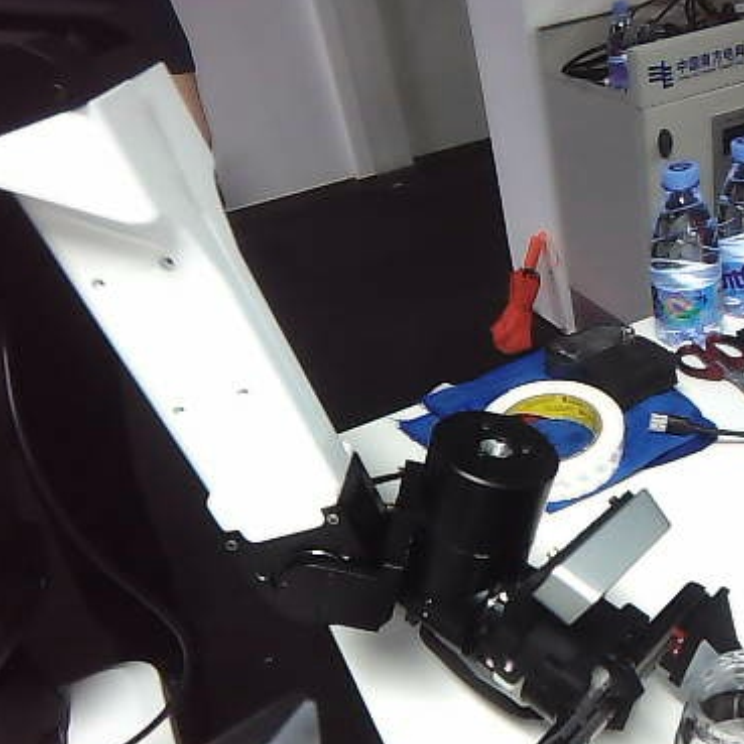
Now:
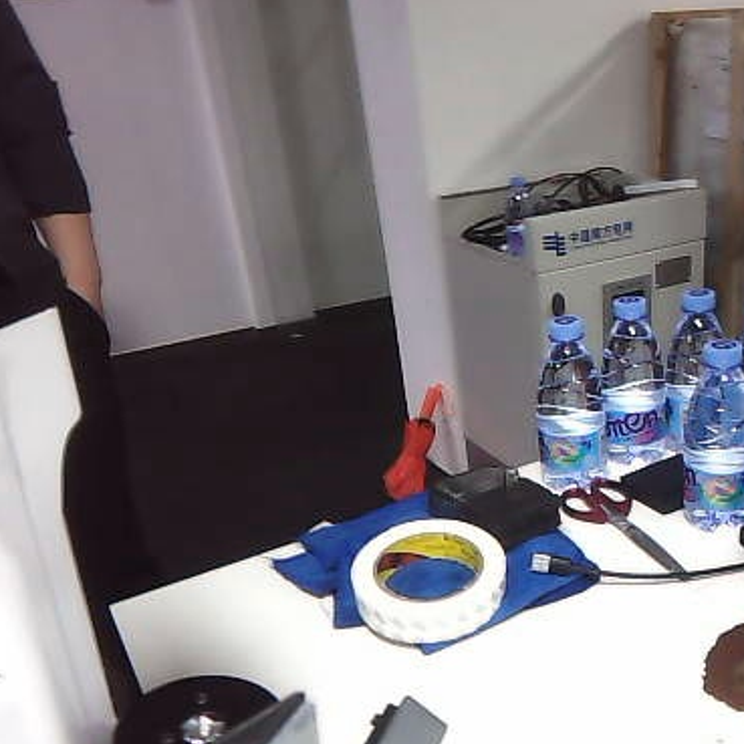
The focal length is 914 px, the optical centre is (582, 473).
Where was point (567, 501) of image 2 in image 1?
[682, 358]
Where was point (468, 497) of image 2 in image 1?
[584, 356]
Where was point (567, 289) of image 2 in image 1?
[675, 124]
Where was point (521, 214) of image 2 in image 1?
[624, 43]
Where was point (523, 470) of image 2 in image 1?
[637, 328]
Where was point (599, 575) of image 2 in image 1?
[717, 434]
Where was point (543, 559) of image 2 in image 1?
[660, 419]
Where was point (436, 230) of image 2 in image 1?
[535, 66]
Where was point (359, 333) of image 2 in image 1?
[459, 180]
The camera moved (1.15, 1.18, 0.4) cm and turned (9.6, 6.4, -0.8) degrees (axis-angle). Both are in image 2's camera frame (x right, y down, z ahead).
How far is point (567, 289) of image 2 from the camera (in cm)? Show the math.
In image 1: (675, 124)
Lens distortion: small
Corrected for the turn = (675, 124) rotated by (-9.6, -6.4, 0.8) degrees = (574, 292)
Shift in x = 574 - 567 = 7 px, too small to triangulate
Depth: about 217.7 cm
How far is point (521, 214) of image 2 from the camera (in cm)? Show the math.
In image 1: (624, 43)
Lens distortion: small
Corrected for the turn = (624, 43) rotated by (-9.6, -6.4, 0.8) degrees = (527, 218)
Shift in x = 527 - 521 = 6 px, too small to triangulate
Depth: about 222.0 cm
